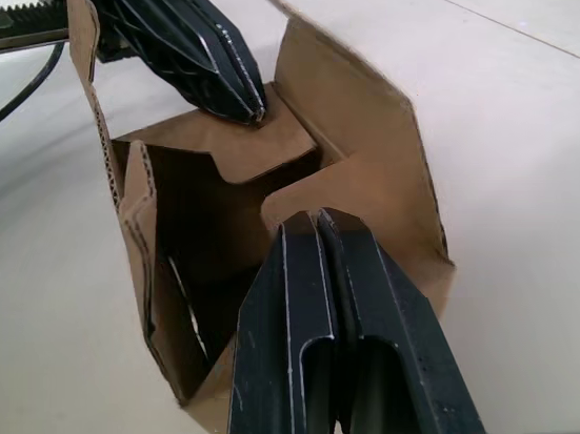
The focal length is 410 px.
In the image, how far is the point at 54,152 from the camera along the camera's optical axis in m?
0.244

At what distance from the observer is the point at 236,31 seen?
5.55 inches

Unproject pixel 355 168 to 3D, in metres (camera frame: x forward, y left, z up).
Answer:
(0.114, -0.018, 0.013)

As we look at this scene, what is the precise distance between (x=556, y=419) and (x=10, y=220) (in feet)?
0.829

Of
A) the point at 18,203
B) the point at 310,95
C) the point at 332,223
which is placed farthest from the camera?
the point at 18,203

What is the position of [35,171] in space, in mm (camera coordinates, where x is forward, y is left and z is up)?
(237, 149, 26)

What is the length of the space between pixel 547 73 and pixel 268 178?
0.578ft

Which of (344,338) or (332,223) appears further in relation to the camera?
(332,223)

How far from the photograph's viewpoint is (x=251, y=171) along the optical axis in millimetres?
132

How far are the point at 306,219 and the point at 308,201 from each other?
0.075 feet

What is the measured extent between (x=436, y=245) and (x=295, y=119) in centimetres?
6.7

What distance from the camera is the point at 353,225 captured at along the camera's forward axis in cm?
8.6

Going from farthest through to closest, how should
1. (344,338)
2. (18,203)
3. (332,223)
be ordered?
1. (18,203)
2. (332,223)
3. (344,338)

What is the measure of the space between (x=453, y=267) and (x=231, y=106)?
0.279 ft

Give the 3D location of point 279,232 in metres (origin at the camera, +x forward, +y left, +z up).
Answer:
(0.081, 0.002, -0.003)

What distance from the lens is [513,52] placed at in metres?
0.238

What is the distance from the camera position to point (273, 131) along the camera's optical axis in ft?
0.456

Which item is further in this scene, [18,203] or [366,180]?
[18,203]

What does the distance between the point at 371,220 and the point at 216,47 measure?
0.078m

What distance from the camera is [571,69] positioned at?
8.70 inches

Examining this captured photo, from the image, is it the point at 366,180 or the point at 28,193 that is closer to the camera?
the point at 366,180

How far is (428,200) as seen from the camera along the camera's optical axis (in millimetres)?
98

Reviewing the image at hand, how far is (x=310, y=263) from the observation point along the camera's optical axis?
0.232 ft
